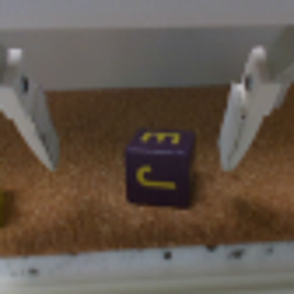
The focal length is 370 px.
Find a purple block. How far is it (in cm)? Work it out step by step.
Pixel: (159, 162)
Opposite edges: (127, 168), (190, 168)
Apparent span = 190 − 127 = 63 px
True span ≈ 3.4 cm
Distance from the camera = focal length × true span / apparent span = 370 × 3.4 / 63 = 20.0 cm
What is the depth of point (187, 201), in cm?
20.2
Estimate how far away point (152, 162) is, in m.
0.20
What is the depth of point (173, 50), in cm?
45.7
